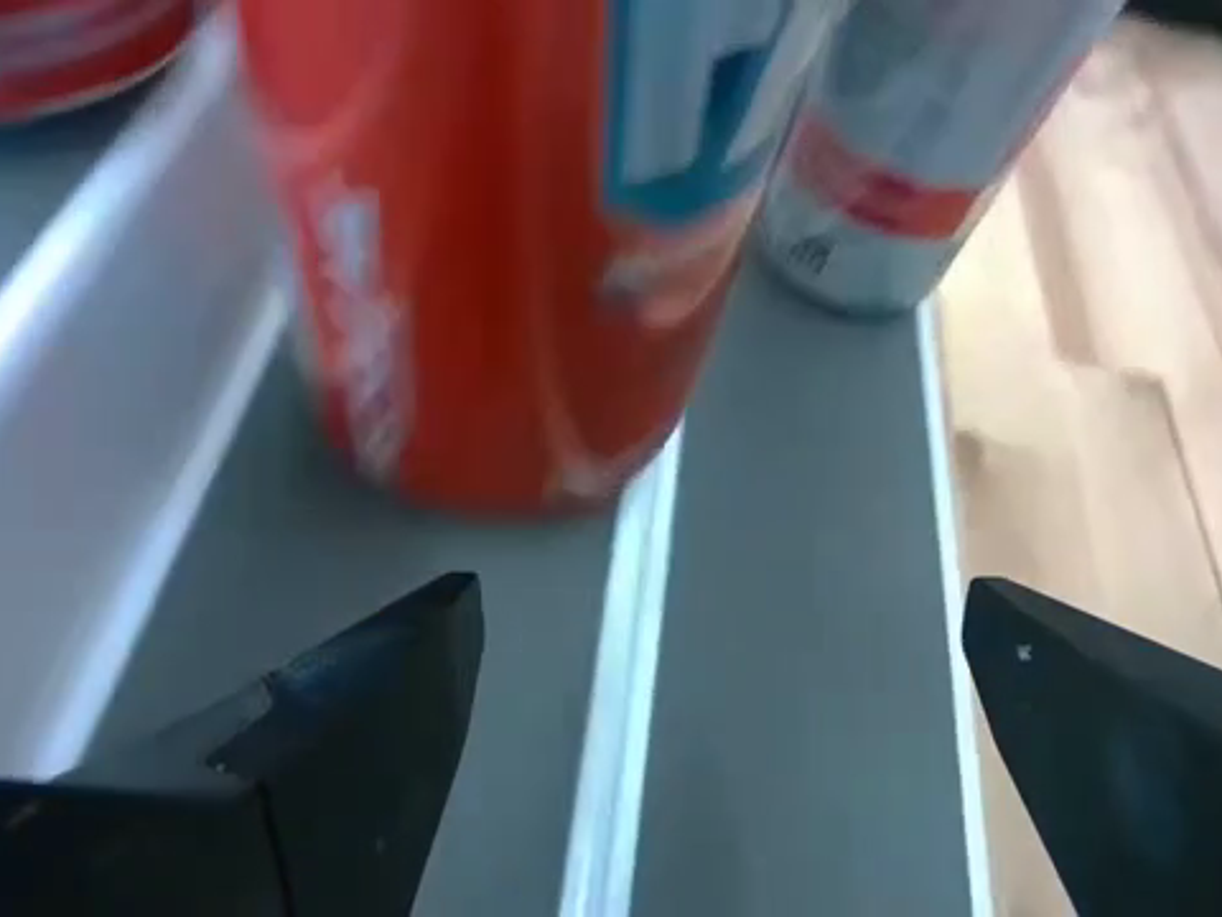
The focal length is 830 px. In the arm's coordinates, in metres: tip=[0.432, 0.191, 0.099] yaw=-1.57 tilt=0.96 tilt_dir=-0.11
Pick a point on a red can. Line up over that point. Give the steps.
Red can: pixel (490, 230)
Where the gripper would land: (655, 742)
Offset right in the picture ≈ -0.035 m
Offset up in the picture ≈ 0.030 m
Picture right, in the arm's axes = (cos(yaw), sin(yaw)) = (cos(-1.57), sin(-1.57)) = (0.001, -1.000)
Picture up, in the arm's axes = (-sin(yaw), cos(yaw)) = (1.000, 0.001)
Move = offset right × picture right + offset up × picture up = -0.035 × (0.001, -1.000) + 0.030 × (1.000, 0.001) = (0.030, 0.035) m
Target = tip + move = (0.432, 0.191) + (0.030, 0.035) = (0.462, 0.226) m
Distance to move = √(0.030² + 0.035²) = 0.046 m
Lined up before moving (within 0.02 m)? 0.046 ≥ 0.02, so no
